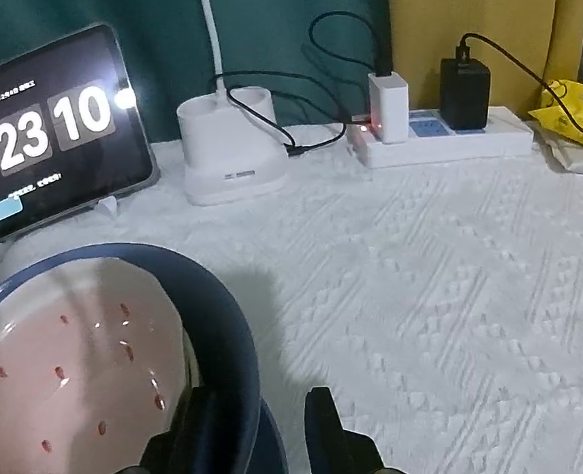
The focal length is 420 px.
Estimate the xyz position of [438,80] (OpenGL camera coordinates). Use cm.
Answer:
(15.5, 16.8, -40.2)

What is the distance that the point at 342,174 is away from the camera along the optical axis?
384mm

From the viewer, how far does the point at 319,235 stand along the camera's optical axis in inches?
12.75

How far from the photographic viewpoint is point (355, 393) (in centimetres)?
22.1

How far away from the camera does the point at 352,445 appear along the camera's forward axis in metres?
0.09

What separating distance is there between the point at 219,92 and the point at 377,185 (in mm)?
171

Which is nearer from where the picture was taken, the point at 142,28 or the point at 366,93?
the point at 142,28

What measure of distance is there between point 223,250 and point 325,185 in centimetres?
11.3

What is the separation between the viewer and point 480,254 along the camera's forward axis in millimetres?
290

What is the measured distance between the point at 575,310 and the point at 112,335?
28.7 cm

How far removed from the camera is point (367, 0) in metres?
0.39

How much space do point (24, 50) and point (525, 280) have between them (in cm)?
51.0

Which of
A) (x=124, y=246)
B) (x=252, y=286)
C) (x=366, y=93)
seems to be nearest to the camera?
(x=124, y=246)

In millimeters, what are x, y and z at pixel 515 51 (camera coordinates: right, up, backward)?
(240, 203, -370)

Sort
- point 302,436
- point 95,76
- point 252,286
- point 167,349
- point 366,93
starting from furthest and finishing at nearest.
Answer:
point 366,93, point 95,76, point 252,286, point 302,436, point 167,349

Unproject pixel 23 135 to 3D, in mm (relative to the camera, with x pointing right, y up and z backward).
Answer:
(-258, 108, -342)

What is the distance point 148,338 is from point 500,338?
8.10 inches

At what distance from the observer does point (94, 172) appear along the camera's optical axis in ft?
1.22

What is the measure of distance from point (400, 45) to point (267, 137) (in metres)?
0.17

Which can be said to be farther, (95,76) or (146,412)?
(95,76)

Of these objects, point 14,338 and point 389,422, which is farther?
point 389,422

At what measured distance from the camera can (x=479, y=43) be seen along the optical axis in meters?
0.37

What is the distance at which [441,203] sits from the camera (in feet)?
1.11
